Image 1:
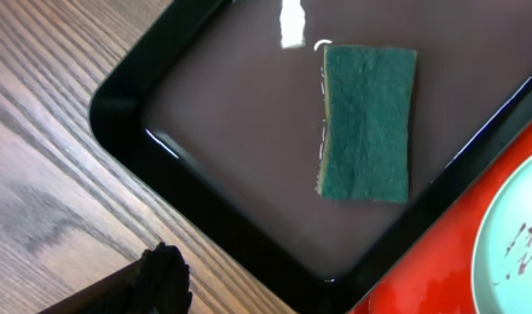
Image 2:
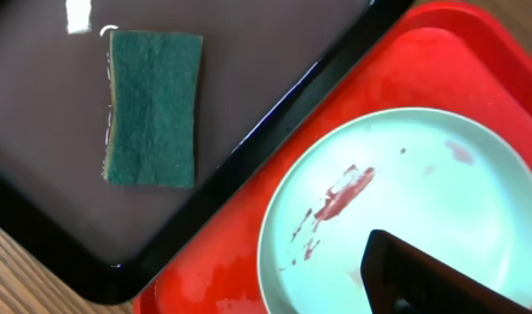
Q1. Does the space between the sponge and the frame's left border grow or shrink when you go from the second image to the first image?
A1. grow

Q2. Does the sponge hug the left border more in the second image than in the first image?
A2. yes

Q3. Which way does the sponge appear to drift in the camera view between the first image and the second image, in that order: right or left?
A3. left

